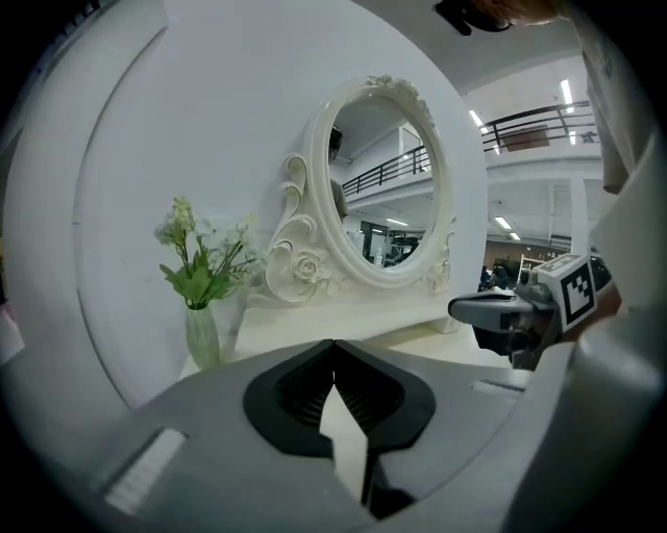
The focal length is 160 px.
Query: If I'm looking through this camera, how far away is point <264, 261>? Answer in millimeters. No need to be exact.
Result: 239 mm.
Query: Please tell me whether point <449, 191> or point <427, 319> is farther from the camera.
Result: Point <449, 191>.
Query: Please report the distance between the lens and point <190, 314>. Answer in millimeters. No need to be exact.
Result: 191 mm.
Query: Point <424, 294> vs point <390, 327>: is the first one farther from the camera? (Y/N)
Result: Y.
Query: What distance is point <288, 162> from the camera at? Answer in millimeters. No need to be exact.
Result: 280 mm.
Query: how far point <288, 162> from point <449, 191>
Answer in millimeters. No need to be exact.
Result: 586 mm.
